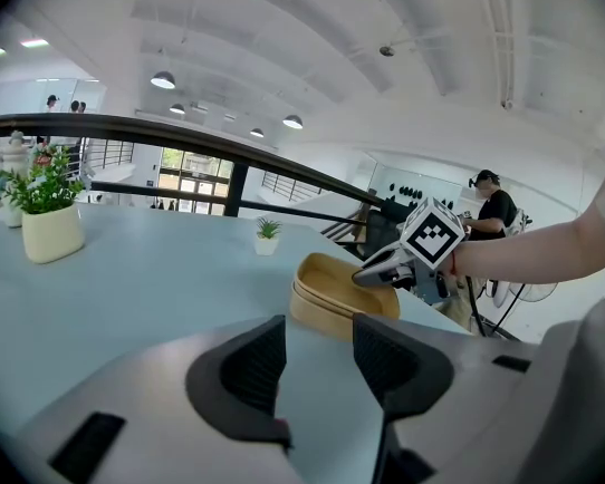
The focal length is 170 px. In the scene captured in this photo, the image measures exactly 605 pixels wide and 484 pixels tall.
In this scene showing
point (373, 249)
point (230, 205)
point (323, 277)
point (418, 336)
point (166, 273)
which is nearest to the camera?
point (418, 336)

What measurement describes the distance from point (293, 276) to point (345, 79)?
4.574 m

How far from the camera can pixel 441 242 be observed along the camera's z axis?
6.96 inches

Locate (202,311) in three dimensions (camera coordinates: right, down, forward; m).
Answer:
(-0.137, 0.095, 0.207)

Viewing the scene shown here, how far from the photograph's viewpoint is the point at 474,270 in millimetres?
178

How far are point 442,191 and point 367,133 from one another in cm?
267.1

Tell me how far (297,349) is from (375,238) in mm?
1132

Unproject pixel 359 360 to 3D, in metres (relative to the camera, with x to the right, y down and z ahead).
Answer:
(0.032, 0.071, 0.084)

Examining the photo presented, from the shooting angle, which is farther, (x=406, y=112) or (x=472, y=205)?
(x=472, y=205)

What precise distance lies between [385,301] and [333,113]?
531.0 cm

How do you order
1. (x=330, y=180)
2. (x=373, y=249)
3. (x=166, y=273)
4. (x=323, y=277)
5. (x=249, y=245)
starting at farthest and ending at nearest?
1. (x=373, y=249)
2. (x=330, y=180)
3. (x=249, y=245)
4. (x=323, y=277)
5. (x=166, y=273)

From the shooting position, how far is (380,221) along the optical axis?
119.1 centimetres

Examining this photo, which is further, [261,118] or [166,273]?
[261,118]

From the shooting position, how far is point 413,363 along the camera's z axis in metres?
0.046

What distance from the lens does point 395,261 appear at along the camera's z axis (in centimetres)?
23.9

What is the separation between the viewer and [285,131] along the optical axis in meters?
5.269

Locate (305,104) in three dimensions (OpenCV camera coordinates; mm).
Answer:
(0, -3976, 4008)

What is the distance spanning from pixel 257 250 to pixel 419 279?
0.337m

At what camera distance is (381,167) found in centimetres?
486.6

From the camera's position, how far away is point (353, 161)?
12.988 ft

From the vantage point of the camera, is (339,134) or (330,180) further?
(339,134)

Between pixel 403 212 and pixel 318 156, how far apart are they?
14.025 ft

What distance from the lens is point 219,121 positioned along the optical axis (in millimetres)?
4614
